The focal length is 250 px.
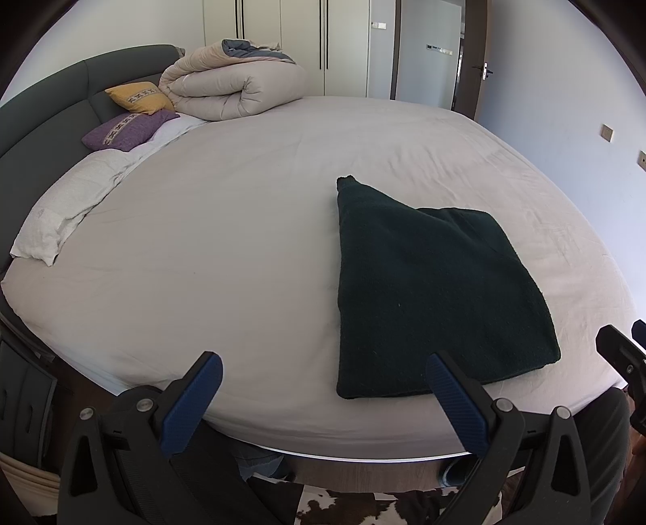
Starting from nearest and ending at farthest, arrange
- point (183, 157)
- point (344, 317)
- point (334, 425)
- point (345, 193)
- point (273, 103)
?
point (334, 425) < point (344, 317) < point (345, 193) < point (183, 157) < point (273, 103)

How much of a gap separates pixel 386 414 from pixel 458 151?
779 mm

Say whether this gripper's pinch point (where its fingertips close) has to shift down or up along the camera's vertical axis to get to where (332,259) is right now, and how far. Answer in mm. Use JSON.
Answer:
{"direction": "up", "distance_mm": 60}

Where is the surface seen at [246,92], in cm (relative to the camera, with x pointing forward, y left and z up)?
(87.9, 35.3, 86.6)

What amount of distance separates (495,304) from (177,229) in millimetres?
494

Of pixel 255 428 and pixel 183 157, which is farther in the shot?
pixel 183 157

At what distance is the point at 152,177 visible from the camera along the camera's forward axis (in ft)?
1.891

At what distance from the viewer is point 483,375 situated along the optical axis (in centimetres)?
18.5

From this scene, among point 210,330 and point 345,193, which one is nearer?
point 210,330

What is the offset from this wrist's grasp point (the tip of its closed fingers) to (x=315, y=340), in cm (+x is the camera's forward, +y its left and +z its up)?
(12.2, 0.7, -2.9)

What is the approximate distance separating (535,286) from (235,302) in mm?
372

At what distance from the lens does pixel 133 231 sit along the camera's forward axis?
1.318ft

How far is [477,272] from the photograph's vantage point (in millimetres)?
248

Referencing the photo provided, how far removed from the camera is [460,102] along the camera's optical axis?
1.847 metres

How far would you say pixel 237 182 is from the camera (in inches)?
19.15

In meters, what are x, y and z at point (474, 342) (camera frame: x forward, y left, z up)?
(0.203, -0.147, -0.062)

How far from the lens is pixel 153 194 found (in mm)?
498

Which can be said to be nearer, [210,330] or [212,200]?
[210,330]

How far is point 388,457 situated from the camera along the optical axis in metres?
0.214

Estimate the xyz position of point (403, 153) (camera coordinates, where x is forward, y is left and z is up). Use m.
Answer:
(0.582, -0.218, 0.336)

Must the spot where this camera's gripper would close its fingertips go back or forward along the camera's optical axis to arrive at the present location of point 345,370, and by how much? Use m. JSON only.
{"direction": "forward", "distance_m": 0.074}

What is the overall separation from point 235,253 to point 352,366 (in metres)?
0.233

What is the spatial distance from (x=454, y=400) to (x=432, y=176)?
1.780 ft

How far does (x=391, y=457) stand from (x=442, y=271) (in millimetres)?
214

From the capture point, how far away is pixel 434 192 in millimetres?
452

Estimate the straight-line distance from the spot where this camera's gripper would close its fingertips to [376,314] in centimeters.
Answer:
11.0

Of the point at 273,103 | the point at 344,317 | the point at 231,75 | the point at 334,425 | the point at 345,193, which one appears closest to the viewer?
the point at 334,425
